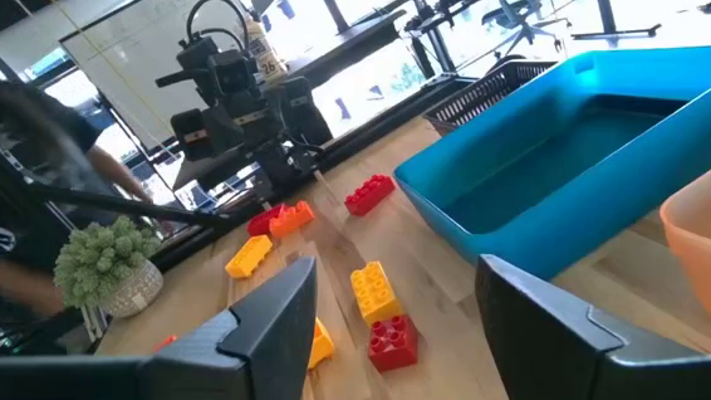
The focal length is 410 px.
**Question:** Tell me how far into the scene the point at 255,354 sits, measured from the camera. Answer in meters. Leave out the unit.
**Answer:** 0.061

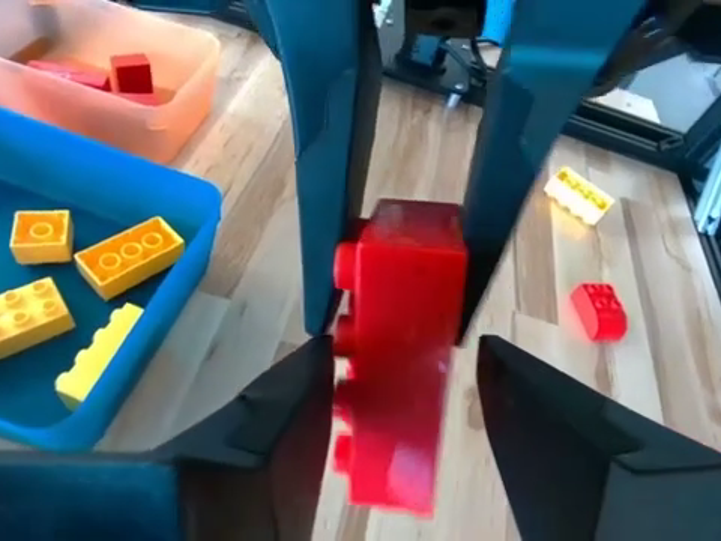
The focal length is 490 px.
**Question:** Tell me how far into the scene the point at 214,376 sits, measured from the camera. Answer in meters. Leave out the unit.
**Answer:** 0.323

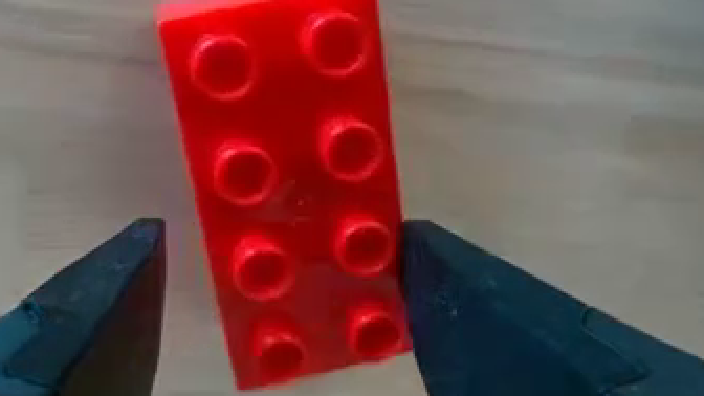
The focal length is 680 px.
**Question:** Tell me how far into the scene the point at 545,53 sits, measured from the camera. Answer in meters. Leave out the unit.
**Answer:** 0.129

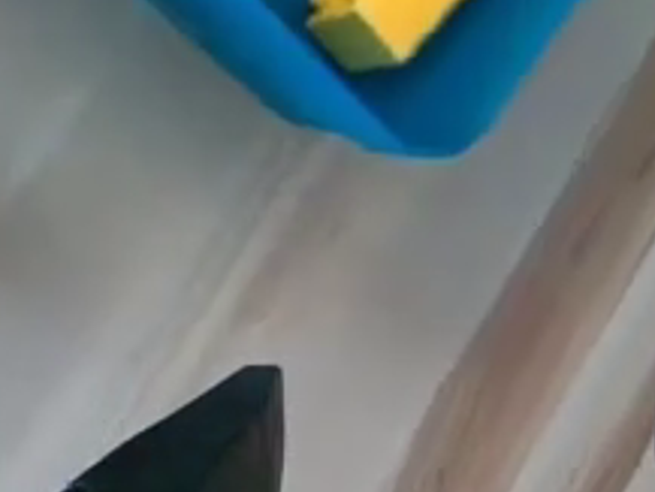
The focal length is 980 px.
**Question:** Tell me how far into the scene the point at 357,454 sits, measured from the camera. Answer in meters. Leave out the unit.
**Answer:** 0.292

